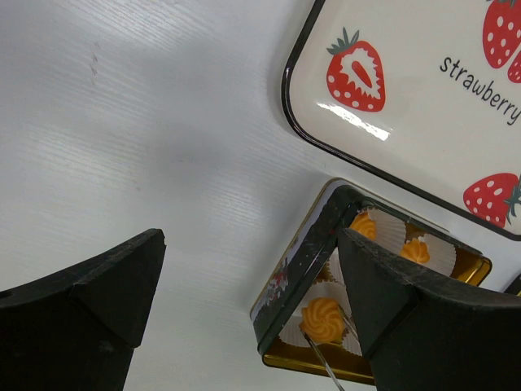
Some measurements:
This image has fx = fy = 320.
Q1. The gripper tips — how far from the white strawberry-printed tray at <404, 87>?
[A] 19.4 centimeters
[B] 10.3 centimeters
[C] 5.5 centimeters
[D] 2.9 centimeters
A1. [A]

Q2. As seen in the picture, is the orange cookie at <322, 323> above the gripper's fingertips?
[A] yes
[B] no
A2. [B]

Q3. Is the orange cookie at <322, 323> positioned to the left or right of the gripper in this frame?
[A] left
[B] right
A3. [B]

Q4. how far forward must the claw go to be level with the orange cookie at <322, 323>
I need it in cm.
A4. 1.6 centimeters.

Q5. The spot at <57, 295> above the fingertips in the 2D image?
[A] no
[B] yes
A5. [A]

